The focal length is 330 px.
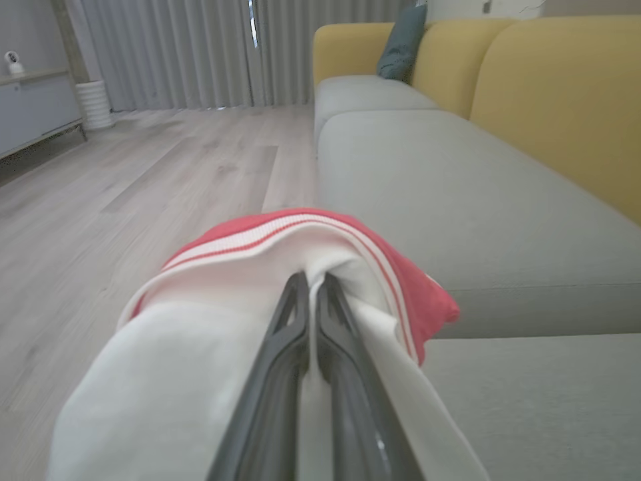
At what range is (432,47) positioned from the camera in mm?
1751

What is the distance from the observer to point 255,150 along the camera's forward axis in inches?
83.05

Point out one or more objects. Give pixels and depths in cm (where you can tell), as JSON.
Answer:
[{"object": "wooden floor", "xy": [51, 220], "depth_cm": 135.6}, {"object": "red-and-white garment", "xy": [197, 348]}]

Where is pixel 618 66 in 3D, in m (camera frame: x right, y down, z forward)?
(0.635, -0.371, 0.691)

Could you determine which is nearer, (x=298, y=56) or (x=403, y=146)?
(x=403, y=146)

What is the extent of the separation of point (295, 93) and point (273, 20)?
651 mm

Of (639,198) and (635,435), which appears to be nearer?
(635,435)

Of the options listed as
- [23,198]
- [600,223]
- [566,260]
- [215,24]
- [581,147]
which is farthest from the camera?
[215,24]

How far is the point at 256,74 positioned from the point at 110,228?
253.8 cm

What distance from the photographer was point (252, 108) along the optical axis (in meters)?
3.30

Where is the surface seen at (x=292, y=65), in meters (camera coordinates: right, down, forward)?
(-0.272, -1.715, 3.234)

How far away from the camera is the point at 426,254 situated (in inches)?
19.68

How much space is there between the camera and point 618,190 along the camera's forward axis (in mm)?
679

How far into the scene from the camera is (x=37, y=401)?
65.5cm

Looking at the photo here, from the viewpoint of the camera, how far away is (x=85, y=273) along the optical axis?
1040 mm

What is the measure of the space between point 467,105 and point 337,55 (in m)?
1.33

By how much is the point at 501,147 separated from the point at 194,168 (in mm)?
1537

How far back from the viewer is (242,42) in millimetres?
3104
